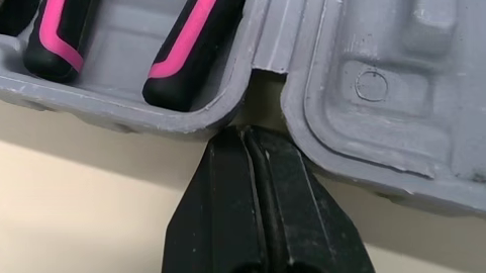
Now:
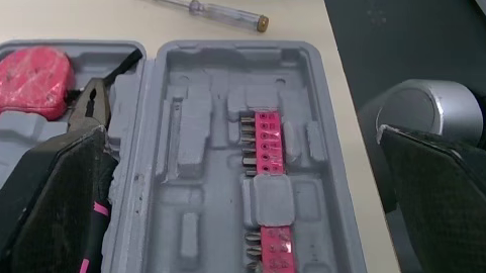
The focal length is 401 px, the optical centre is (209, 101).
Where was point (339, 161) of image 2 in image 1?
out of view
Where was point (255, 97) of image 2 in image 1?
out of view
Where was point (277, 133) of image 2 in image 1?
out of view
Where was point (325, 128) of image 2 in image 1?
out of view
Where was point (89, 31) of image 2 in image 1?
out of view
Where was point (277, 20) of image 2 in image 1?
out of view
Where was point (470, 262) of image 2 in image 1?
on the gripper
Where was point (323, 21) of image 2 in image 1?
out of view
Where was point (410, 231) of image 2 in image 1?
on the gripper
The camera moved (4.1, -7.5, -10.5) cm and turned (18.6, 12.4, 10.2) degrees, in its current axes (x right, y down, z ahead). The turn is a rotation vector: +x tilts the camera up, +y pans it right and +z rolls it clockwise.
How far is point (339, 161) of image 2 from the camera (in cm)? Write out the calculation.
In image 1: out of view, so can't triangulate
Estimated depth ≈ 23.8 cm
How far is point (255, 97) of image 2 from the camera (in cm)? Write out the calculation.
In image 1: out of view, so can't triangulate
Estimated depth ≈ 26.8 cm
